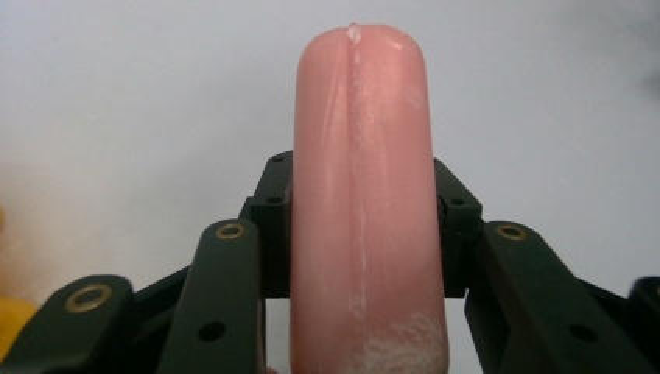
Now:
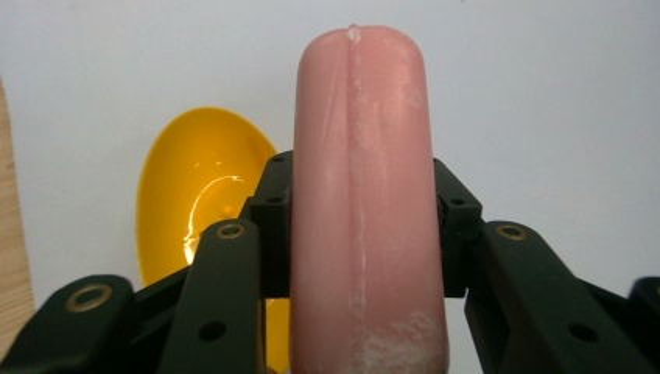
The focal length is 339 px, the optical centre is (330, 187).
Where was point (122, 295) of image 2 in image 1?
on the gripper
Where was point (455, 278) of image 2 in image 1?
on the gripper
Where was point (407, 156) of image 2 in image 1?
moved
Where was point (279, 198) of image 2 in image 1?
on the gripper
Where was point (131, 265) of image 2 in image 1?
out of view
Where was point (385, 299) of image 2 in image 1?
moved
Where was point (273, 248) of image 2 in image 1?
on the gripper
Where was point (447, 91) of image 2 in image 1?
[229, 52]
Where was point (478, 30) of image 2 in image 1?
out of view
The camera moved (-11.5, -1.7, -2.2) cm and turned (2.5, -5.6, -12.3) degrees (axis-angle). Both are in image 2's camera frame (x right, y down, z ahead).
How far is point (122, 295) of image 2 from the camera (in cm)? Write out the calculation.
In image 1: it moves with the camera, so can't triangulate
Depth ≈ 5.8 cm
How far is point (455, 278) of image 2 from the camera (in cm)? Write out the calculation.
In image 1: it moves with the camera, so can't triangulate
Depth ≈ 8.5 cm
